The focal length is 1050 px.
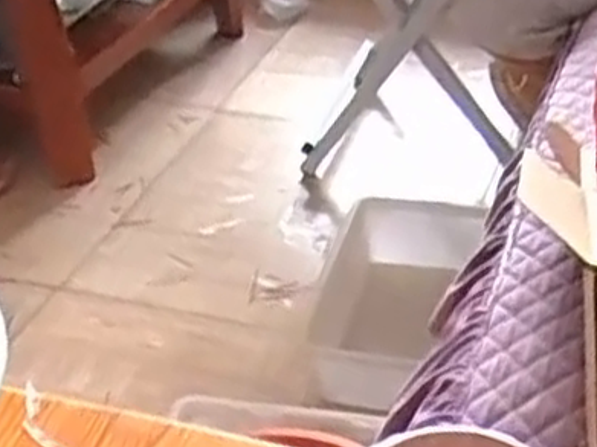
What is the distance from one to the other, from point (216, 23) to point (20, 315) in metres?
1.010

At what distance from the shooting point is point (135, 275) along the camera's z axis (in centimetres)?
173.8

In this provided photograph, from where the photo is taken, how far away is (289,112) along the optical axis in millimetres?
2058

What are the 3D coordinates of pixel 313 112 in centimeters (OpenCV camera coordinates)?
(3.0, -22.1, 207.5)

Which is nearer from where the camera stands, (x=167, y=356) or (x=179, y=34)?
(x=167, y=356)

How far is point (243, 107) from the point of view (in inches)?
81.23

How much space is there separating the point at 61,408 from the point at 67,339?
947 mm

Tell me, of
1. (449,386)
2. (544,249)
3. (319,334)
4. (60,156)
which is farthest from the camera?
(60,156)

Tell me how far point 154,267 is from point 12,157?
405mm

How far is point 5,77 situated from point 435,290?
33.15 inches

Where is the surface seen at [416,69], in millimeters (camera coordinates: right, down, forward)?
(224, -294, 1990)

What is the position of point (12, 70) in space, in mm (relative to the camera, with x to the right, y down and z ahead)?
(-498, -266, 1829)

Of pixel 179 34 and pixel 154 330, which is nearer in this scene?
pixel 154 330

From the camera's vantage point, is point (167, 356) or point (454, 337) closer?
point (454, 337)

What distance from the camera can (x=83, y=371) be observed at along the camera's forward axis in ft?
5.350

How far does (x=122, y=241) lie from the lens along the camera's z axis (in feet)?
5.834

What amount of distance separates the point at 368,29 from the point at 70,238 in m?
0.967

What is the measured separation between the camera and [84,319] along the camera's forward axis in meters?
1.666

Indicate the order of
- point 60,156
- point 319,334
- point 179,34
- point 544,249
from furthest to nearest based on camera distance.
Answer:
point 179,34, point 60,156, point 319,334, point 544,249

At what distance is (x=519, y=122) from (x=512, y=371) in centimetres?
103.3

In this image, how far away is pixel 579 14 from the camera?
1.615 metres

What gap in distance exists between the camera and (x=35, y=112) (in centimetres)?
188.7

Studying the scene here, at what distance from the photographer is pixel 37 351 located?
5.398ft
